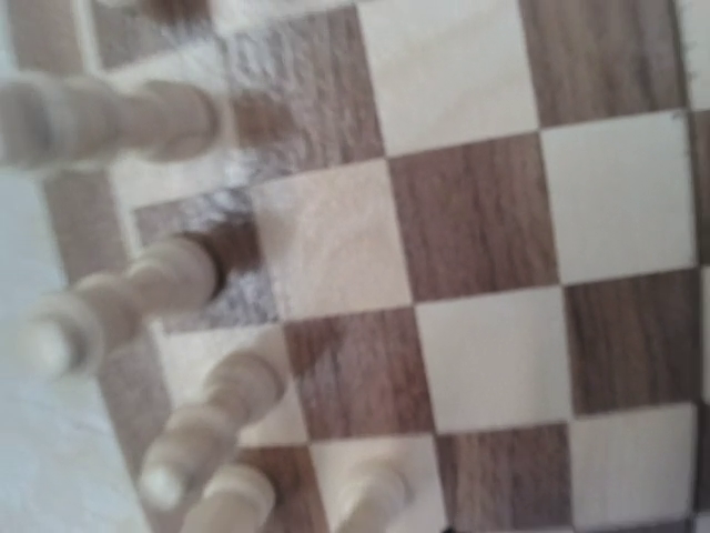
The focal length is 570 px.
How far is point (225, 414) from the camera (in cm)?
10.6
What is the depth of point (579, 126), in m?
0.100
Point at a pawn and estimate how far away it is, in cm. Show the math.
Pixel: (242, 388)
Opposite edges: (180, 407), (232, 454)
Span in pixels = sqrt((232 - 180)^2 + (454 - 407)^2) = 70 px
Physical span ≈ 1.4 cm
Depth = focal length * physical span / span in pixels = 570 * 1.4 / 70 = 11.4 cm
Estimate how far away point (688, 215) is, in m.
0.100
